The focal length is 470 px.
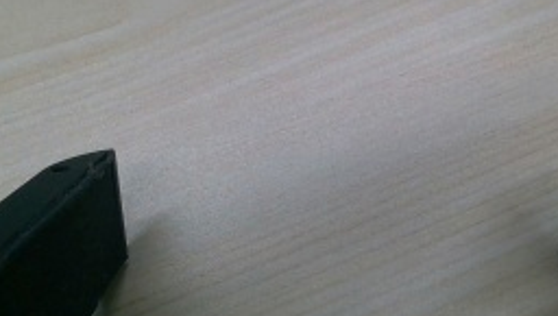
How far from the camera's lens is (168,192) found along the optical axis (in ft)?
0.367

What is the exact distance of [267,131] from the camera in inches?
4.60

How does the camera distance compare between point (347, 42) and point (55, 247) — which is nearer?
point (55, 247)

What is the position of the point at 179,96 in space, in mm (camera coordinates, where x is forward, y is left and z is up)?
(122, 25, 16)

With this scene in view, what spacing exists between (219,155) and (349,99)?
3.6cm

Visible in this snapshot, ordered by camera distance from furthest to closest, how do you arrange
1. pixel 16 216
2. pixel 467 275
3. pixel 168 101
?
pixel 168 101
pixel 467 275
pixel 16 216

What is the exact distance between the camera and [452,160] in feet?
0.365

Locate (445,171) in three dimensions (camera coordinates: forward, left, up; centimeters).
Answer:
(11.0, -4.0, -0.3)

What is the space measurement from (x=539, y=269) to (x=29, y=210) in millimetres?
99

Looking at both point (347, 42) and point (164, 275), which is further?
point (347, 42)

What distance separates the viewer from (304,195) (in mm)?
110

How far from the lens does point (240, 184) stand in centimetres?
11.2

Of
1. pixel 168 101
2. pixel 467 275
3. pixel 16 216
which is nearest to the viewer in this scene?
pixel 16 216

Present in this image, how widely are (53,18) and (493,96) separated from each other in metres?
0.121

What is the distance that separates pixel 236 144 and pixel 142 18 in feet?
0.158

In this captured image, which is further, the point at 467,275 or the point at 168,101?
the point at 168,101

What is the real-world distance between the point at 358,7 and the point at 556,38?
0.054 m

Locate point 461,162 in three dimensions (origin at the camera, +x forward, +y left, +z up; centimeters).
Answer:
(11.1, -4.3, -0.1)

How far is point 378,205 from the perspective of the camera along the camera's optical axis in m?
0.108

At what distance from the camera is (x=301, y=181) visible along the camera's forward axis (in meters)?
0.111

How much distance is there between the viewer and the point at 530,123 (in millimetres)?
114

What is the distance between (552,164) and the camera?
10.9 cm
